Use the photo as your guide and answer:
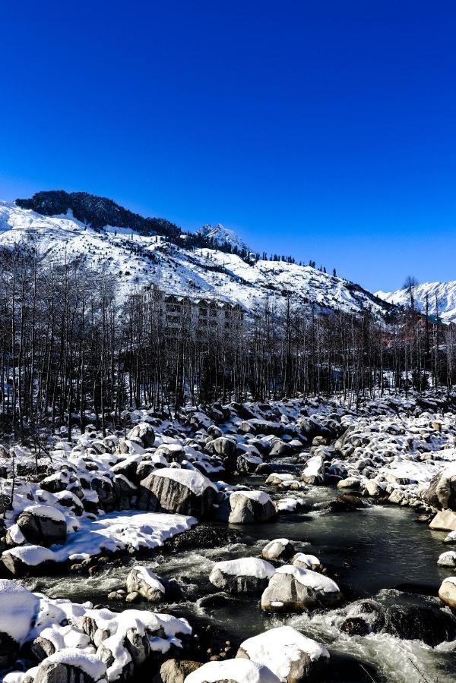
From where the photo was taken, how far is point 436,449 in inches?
1093

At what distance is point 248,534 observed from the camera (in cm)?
1562

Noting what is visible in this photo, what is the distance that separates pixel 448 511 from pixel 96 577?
1270 cm

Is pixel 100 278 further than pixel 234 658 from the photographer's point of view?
Yes

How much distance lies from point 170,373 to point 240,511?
3365cm

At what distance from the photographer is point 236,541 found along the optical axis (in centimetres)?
1488

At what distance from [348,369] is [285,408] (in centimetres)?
1815

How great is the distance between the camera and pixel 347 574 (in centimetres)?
1224

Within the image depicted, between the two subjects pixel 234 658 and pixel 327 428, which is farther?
pixel 327 428

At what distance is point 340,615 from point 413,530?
7090 mm

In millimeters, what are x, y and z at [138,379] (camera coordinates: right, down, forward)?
(-9085, 3827, 42562)

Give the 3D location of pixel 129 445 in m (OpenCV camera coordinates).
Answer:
(-5.21, 5.53, 22.14)

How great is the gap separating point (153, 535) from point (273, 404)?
28.7 metres

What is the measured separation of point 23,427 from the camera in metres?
22.2

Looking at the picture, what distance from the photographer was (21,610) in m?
8.62

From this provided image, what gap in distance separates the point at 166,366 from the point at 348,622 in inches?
1565

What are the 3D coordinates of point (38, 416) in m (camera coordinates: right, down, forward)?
(-11.35, 4.48, 25.05)

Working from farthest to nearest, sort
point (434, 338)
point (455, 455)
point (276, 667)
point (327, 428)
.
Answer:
point (434, 338), point (327, 428), point (455, 455), point (276, 667)

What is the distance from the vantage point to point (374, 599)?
10.7 m

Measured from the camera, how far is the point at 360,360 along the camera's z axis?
2304 inches

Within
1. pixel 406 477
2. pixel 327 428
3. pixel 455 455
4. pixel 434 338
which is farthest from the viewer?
pixel 434 338

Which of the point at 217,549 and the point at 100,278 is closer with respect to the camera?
the point at 217,549

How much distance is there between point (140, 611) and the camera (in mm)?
8648
